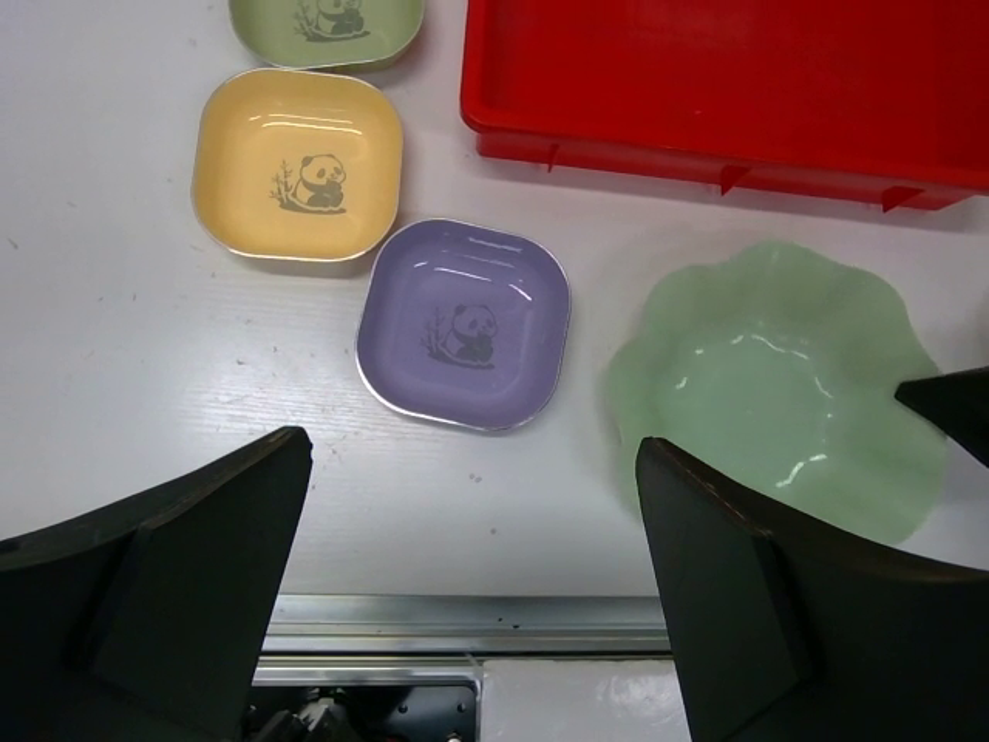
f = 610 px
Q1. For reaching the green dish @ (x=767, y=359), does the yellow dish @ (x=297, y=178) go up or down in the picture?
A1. down

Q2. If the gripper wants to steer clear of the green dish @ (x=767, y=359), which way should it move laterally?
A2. left

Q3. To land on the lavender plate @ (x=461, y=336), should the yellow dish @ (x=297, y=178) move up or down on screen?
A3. down

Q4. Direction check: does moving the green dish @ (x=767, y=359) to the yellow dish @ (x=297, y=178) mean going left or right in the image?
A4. left

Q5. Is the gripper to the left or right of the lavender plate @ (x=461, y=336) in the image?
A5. right

